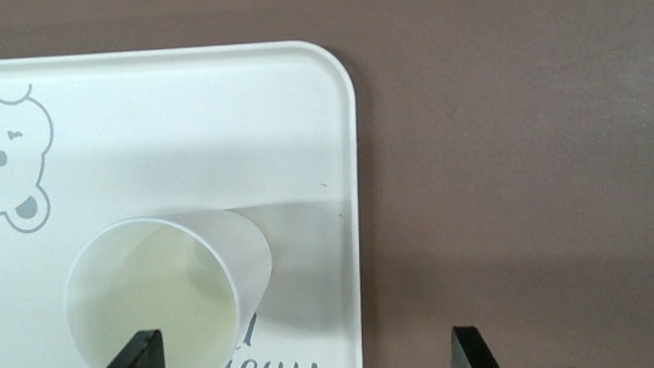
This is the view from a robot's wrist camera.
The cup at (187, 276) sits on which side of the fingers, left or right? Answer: left
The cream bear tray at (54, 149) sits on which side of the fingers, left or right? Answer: left
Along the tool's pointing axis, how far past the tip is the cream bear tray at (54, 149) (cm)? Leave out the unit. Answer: 13.5
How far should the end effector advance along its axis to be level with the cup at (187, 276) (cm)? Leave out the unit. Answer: 11.7
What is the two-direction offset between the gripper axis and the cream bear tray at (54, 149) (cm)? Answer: left 15.9 / up 5.0
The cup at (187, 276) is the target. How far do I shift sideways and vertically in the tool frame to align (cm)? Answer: left 7.6 / down 2.2
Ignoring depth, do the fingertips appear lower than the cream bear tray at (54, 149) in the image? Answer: yes
